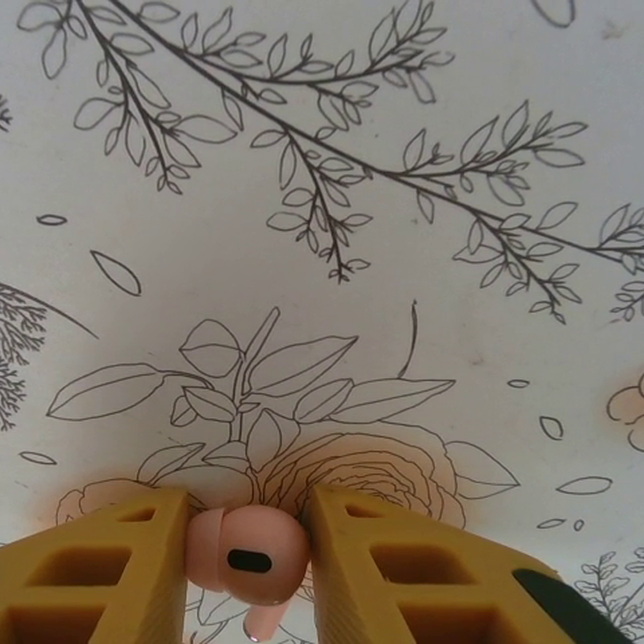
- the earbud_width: 2.0 centimetres.
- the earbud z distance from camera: 8.5 centimetres.
